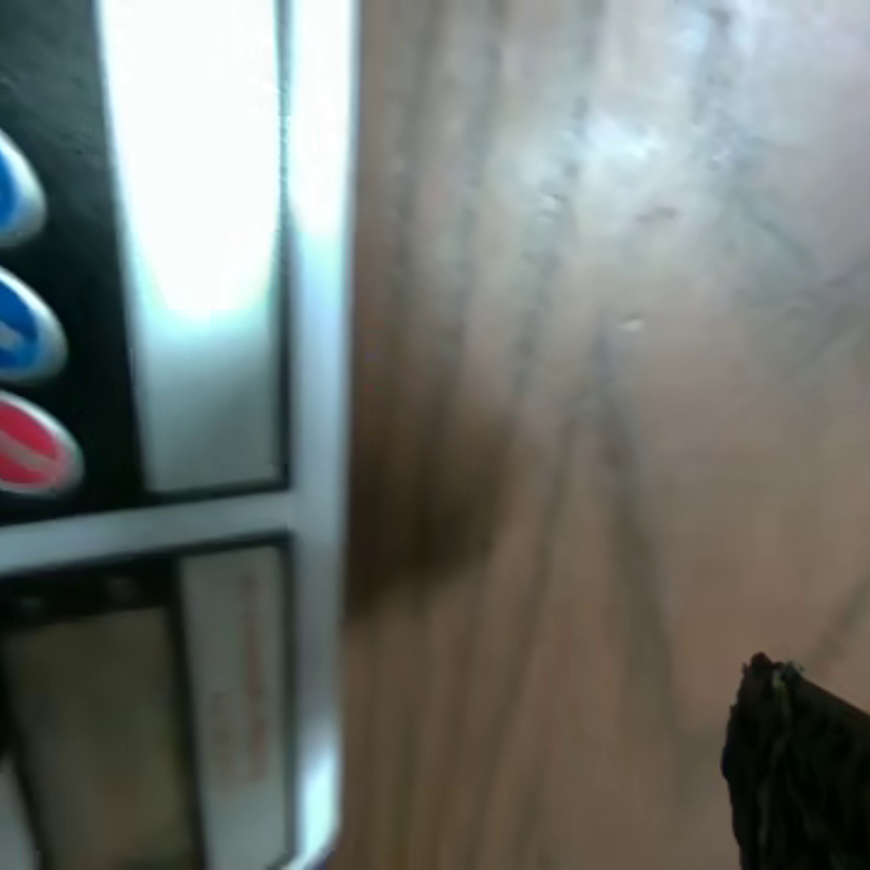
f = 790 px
am I lined up on the white rectangular digital scale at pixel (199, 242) to within 2.5 cm
Answer: No.
what's the forward distance to the white rectangular digital scale from the fingertips along the approach axis
Answer: The white rectangular digital scale is 1.0 cm ahead.
